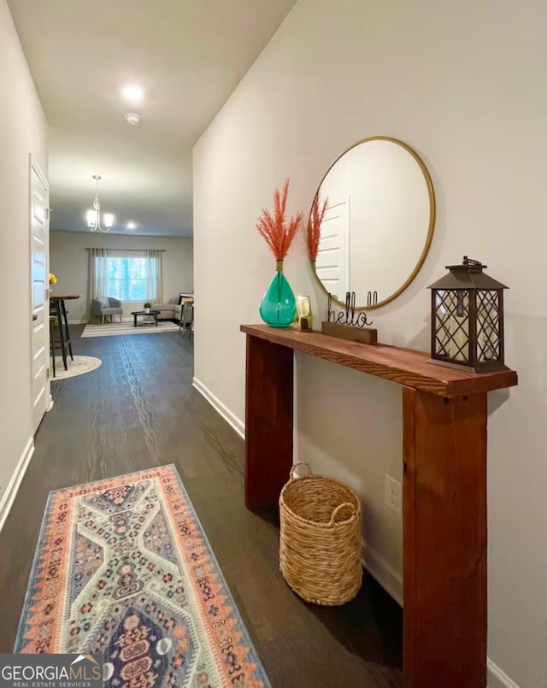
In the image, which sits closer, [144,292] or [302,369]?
[302,369]

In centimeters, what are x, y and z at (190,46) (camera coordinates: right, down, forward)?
(-50, -178, 220)

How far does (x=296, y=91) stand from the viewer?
189cm

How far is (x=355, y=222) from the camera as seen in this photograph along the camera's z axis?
145 centimetres

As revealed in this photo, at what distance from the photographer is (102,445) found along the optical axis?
2.56 m

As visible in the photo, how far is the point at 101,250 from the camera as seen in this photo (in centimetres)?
1010

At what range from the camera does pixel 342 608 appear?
1302mm

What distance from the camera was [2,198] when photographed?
1.83 metres

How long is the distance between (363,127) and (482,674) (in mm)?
1801

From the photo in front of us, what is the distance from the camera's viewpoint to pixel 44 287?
3.16 metres

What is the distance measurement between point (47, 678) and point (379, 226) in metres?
1.76

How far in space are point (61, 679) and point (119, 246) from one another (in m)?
10.7

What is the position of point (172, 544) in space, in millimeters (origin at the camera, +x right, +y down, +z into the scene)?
(-437, 866, 1583)

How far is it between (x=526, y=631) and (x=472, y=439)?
50cm

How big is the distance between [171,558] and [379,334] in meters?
1.23

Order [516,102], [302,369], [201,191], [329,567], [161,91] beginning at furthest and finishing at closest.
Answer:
[201,191]
[161,91]
[302,369]
[329,567]
[516,102]

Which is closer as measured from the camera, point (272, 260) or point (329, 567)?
point (329, 567)

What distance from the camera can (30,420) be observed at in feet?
8.20

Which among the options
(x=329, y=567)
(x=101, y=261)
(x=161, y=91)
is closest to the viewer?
(x=329, y=567)

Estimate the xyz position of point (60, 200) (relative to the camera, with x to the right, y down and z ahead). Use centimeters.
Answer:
(-361, -243, 622)

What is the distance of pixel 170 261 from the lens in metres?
10.9

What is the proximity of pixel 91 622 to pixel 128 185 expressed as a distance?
537cm

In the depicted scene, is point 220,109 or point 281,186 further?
point 220,109
